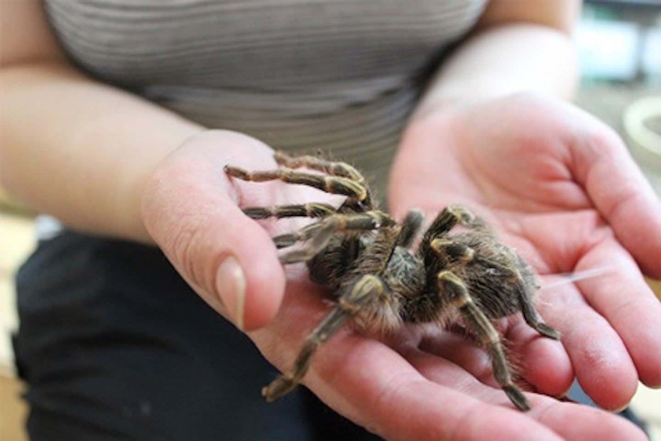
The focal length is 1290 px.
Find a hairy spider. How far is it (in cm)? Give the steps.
Location: (396, 269)
Edges: (225, 168), (558, 335)
Size in pixels = √((558 - 225)² + (335 - 168)²) = 373 px
True size ≈ 12.0 cm
Depth = focal length · true size / size in pixels = 1290 · 12.0 / 373 = 41.5 cm
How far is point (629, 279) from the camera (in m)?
0.43
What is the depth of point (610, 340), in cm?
39.6
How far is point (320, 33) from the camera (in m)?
0.52
